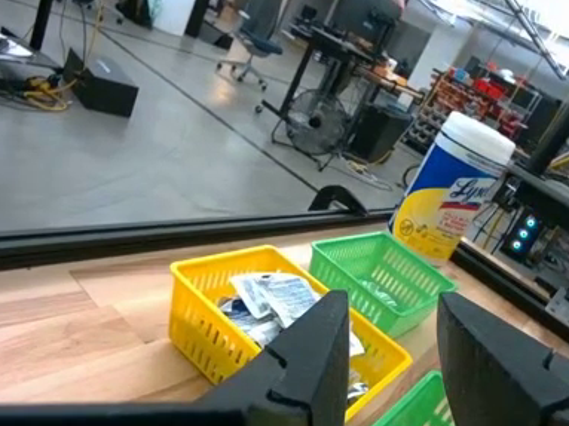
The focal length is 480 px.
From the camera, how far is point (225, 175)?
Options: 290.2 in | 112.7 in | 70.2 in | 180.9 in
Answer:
112.7 in
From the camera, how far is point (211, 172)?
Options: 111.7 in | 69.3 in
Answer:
111.7 in
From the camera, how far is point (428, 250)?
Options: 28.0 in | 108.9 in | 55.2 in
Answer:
28.0 in
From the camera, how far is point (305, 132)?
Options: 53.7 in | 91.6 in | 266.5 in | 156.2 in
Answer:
156.2 in
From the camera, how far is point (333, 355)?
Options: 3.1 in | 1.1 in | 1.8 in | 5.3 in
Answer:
3.1 in
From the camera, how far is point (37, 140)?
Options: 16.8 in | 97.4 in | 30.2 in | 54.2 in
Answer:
97.4 in
